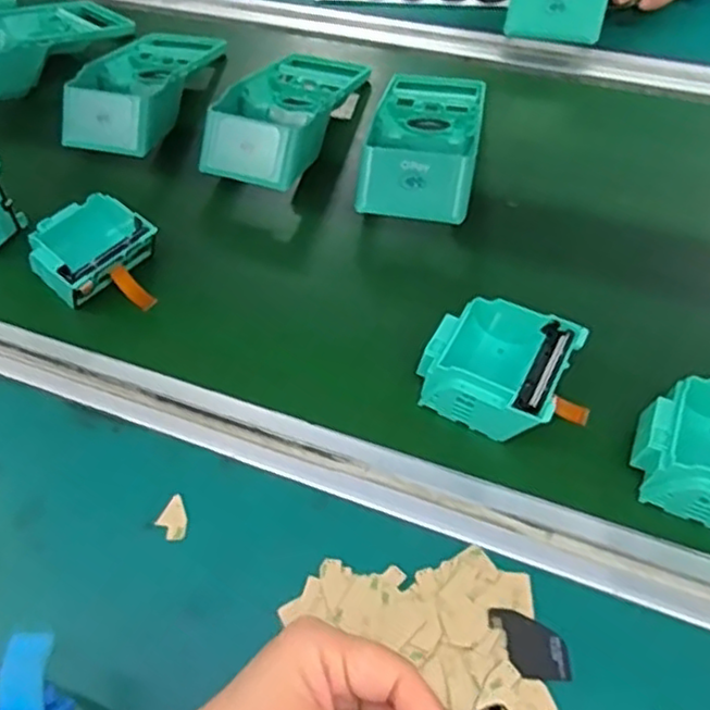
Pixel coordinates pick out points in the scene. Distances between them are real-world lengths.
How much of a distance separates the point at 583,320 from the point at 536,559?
18.9cm

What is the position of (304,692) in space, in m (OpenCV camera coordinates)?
(-0.018, 0.119, 0.250)

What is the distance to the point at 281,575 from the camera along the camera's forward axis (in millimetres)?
376

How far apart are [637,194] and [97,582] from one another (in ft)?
1.58

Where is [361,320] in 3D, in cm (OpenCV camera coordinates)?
(0.4, -2.6, 52.7)

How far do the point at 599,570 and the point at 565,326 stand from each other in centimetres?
13.9

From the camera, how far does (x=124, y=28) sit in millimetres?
677

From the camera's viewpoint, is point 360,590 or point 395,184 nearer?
point 360,590

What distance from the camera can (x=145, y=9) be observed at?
726 millimetres

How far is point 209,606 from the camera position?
1.204 ft

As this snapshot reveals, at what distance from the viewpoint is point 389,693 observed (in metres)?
0.26

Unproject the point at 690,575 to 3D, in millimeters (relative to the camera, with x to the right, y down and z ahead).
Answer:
(171, 113, 384)

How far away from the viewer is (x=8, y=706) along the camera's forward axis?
0.27 meters

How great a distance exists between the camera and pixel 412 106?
588mm

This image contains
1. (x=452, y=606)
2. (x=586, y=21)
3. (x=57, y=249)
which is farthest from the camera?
(x=586, y=21)

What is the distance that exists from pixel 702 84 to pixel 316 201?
345 mm

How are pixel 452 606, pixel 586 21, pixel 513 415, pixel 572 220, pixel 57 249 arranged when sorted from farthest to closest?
pixel 586 21
pixel 572 220
pixel 57 249
pixel 513 415
pixel 452 606

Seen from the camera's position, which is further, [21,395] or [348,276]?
[348,276]

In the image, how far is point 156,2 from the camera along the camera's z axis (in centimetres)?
73.3

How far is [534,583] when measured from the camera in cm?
37.6

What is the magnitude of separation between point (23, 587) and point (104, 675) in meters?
0.07

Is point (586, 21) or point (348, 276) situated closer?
point (348, 276)

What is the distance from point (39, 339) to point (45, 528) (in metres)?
0.14
